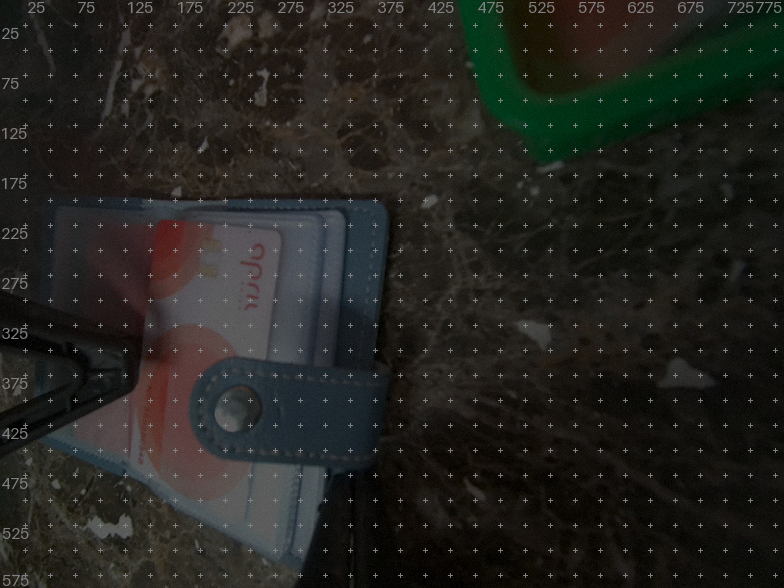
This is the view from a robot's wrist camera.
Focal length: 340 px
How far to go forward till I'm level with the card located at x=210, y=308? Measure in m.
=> 0.034 metres
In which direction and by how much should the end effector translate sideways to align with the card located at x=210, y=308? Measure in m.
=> 0.046 metres left
